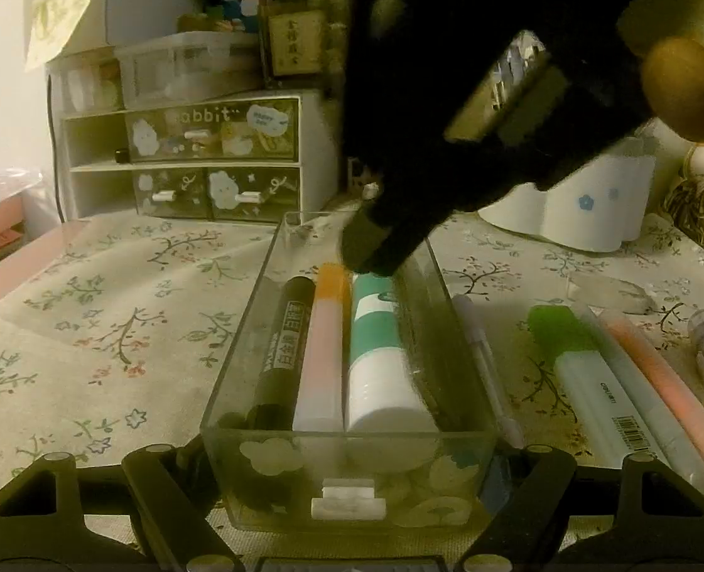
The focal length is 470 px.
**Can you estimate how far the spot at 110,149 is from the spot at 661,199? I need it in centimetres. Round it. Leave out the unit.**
52

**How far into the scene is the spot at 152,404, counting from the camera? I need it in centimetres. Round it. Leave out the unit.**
17

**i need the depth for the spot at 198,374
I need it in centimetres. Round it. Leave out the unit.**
19

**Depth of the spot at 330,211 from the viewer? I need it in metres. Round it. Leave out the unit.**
0.36

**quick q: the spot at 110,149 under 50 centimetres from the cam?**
yes

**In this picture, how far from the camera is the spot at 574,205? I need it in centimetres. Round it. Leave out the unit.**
29

